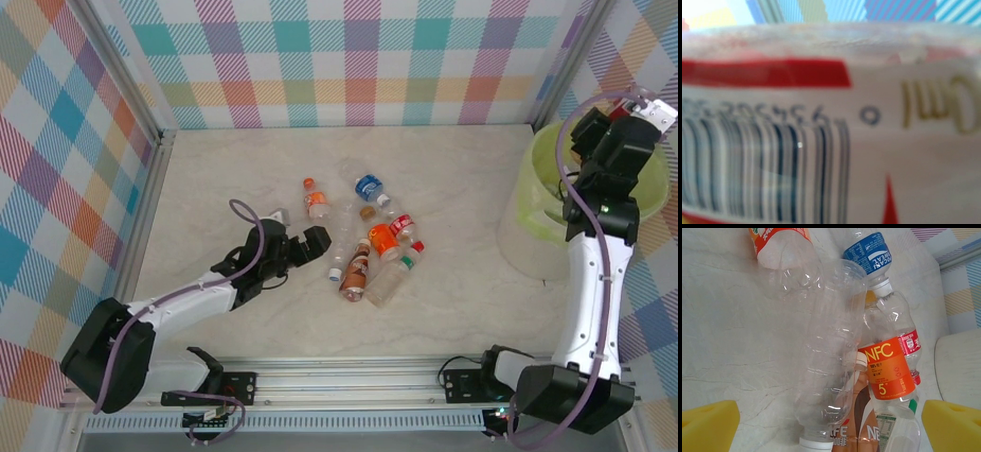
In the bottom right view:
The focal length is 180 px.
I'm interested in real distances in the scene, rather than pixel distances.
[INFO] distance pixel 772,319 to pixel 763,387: 7.0cm.
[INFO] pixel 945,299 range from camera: 69.5cm.
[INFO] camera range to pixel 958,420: 6.9cm.
